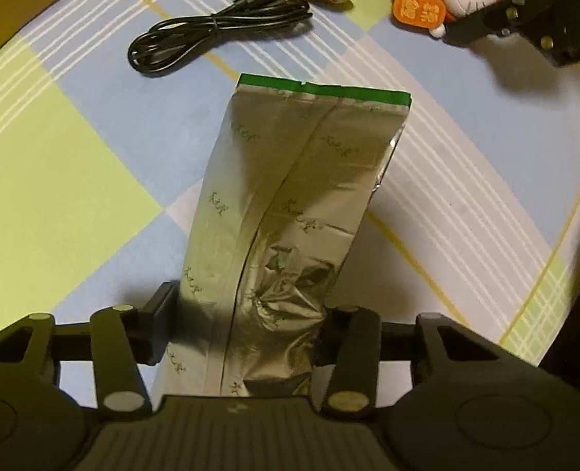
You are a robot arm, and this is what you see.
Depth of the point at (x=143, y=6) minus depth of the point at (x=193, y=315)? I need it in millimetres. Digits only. 42
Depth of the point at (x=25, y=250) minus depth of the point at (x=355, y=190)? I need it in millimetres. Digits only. 41
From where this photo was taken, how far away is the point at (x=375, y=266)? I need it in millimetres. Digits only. 183
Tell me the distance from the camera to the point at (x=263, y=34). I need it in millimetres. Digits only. 183
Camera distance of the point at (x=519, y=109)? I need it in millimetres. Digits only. 203
